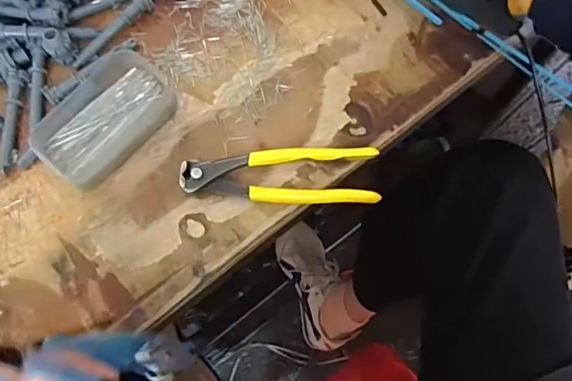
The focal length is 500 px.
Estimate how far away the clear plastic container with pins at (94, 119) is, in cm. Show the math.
Opposite edges: (53, 171), (156, 68)
Physical span parallel to the image plane ≈ 12.7 cm
Span in pixels = √((156 − 53)² + (171 − 68)²) = 146 px
Depth = focal length × physical span ÷ span in pixels = 500 × 12.7 ÷ 146 = 43.5 cm
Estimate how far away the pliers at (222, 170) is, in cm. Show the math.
Opposite edges: (183, 191), (376, 192)
Physical span parallel to the image plane ≈ 16.4 cm
Span in pixels = √((376 − 183)² + (192 − 191)²) = 193 px
Depth = focal length × physical span ÷ span in pixels = 500 × 16.4 ÷ 193 = 42.5 cm
